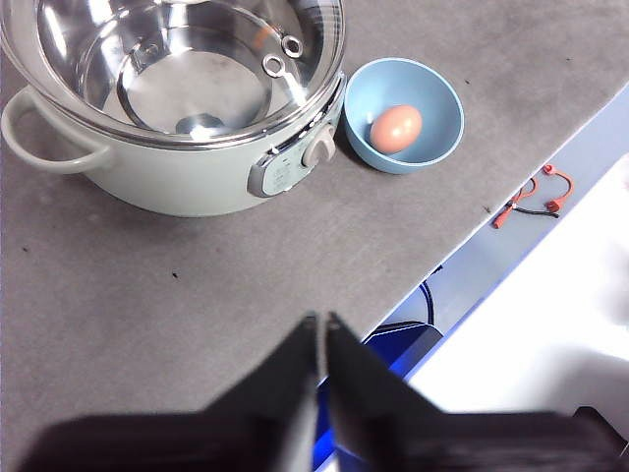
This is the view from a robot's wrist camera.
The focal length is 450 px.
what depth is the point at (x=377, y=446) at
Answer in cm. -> 6.5 centimeters
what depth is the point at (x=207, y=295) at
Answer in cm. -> 39.2 centimeters
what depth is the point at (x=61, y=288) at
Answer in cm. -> 37.4 centimeters
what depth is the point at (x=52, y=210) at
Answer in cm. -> 39.5 centimeters
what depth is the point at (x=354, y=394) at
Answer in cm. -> 8.4 centimeters
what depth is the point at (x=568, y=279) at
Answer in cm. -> 46.0 centimeters
